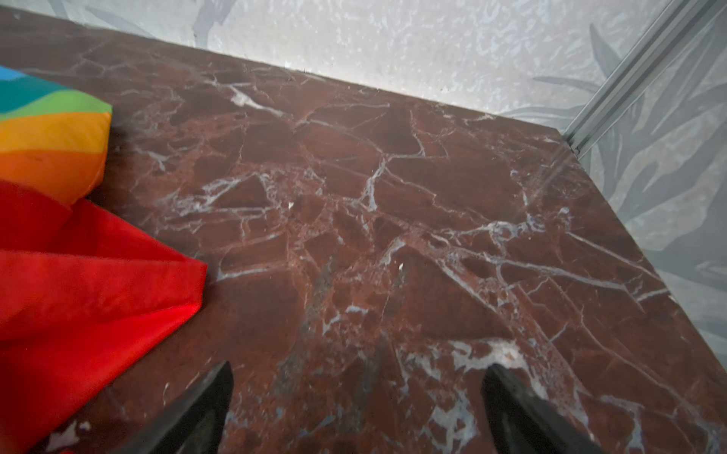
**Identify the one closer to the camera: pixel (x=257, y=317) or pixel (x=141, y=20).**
Pixel (x=257, y=317)

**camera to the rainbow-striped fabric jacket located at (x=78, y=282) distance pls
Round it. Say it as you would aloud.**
Ten centimetres

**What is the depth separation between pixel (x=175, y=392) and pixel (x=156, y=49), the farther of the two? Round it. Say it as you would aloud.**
Twenty-one centimetres

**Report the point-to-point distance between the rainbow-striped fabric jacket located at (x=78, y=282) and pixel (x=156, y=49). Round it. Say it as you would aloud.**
Thirty-seven centimetres

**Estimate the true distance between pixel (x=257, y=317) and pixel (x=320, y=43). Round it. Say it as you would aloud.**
Thirty-seven centimetres

